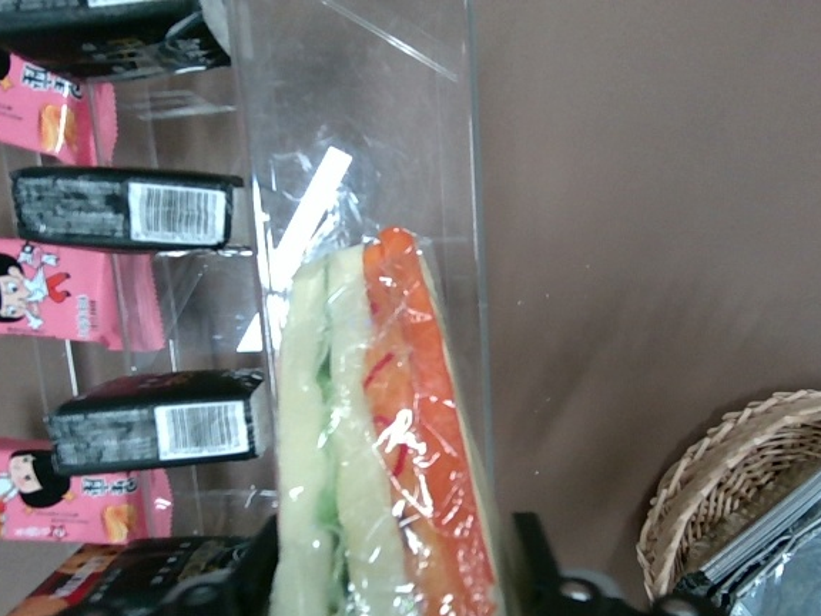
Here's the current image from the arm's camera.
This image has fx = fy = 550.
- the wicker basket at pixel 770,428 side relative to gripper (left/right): Right
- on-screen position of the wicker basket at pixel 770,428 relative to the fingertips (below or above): Above
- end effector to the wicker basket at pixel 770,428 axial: 0.131 m
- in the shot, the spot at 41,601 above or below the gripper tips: Below
